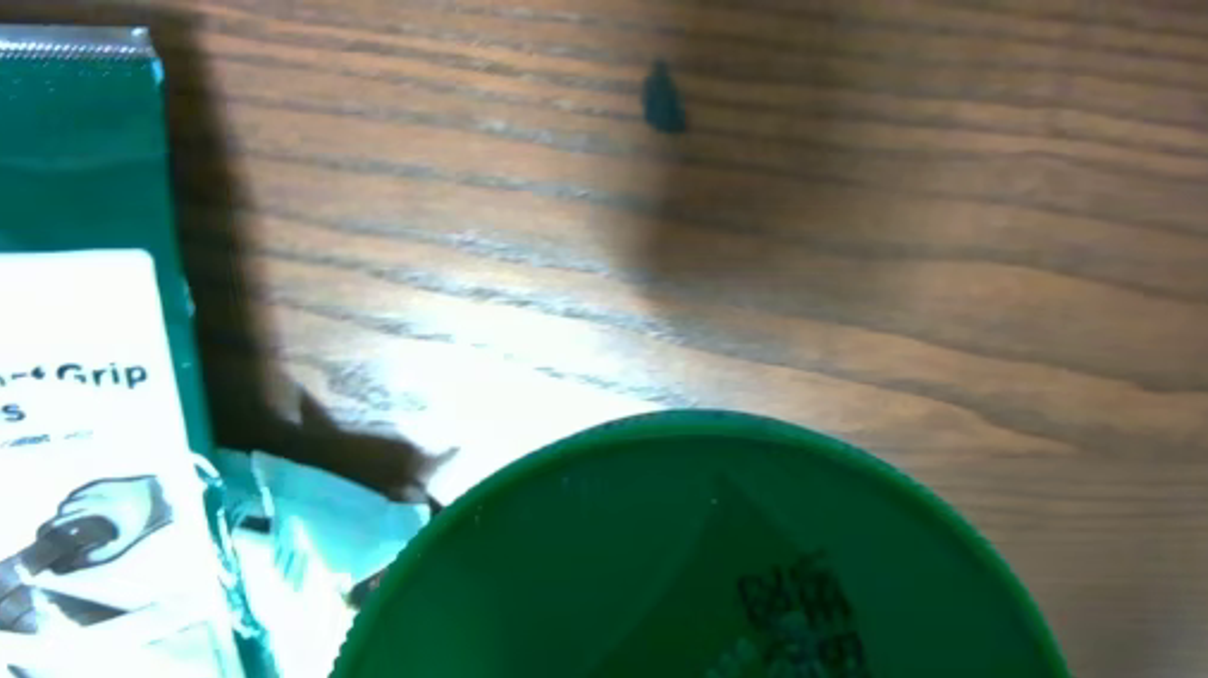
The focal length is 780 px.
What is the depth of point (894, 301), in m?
0.205
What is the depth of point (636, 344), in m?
0.207
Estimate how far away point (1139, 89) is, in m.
0.186
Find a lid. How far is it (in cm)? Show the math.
Position in the image: (698, 655)
Endpoints: (349, 635), (1049, 635)
Size in the image = 1049 - 349 = 700 px
Real size ≈ 6.2 cm
Distance = focal length * real size / size in the image = 780 * 6.2 / 700 = 6.9 cm
